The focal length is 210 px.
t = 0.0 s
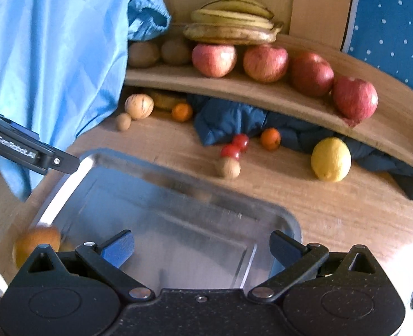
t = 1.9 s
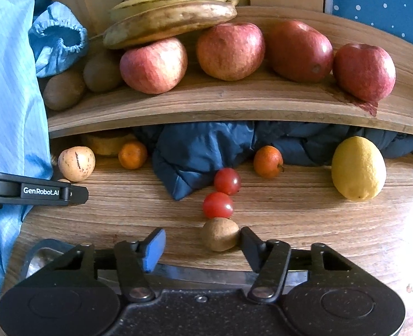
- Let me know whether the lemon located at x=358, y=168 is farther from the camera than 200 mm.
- No.
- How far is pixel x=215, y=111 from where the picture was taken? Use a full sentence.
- The estimated depth of pixel x=215, y=111 from the camera is 169 mm.
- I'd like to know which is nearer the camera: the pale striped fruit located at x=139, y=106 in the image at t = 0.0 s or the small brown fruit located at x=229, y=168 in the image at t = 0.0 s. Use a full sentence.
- Comparing the pale striped fruit located at x=139, y=106 in the image at t = 0.0 s with the small brown fruit located at x=229, y=168 in the image at t = 0.0 s, the nearer to the camera is the small brown fruit.
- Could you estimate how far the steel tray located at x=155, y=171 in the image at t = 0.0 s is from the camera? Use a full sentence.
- The camera is separated from the steel tray located at x=155, y=171 in the image at t = 0.0 s by 246 mm.
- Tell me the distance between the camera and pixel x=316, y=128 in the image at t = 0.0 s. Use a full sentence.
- The range from the camera to pixel x=316, y=128 in the image at t = 0.0 s is 264 mm.
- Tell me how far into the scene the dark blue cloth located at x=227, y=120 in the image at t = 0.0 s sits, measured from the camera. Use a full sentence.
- The picture puts the dark blue cloth located at x=227, y=120 in the image at t = 0.0 s at a depth of 285 mm.
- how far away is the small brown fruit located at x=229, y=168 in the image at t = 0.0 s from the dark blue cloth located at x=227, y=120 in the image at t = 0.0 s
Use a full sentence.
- From the dark blue cloth located at x=227, y=120 in the image at t = 0.0 s to the small brown fruit located at x=229, y=168 in the image at t = 0.0 s it is 78 mm.
